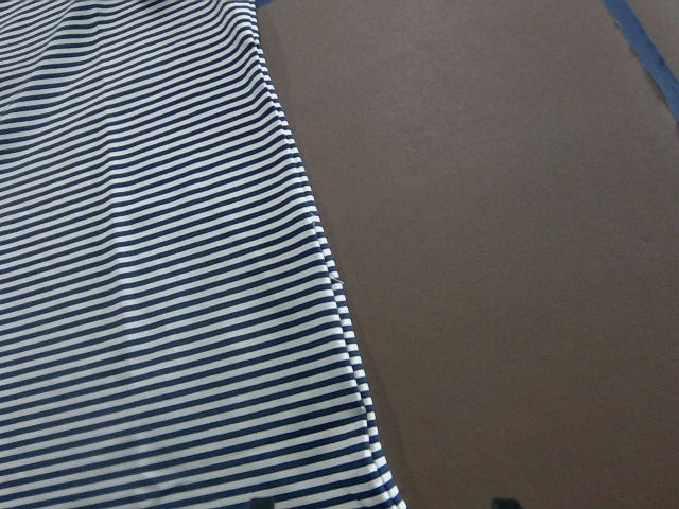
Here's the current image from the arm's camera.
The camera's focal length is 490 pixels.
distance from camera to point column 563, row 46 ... 0.257 metres.
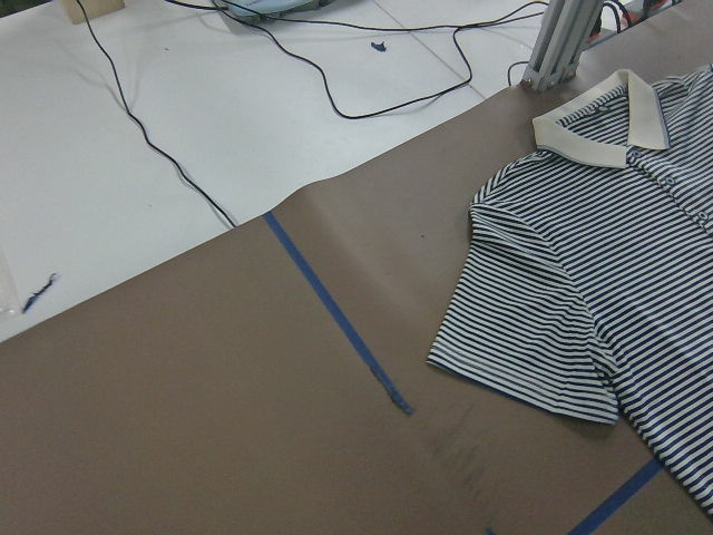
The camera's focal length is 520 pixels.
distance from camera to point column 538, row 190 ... 0.566 metres.
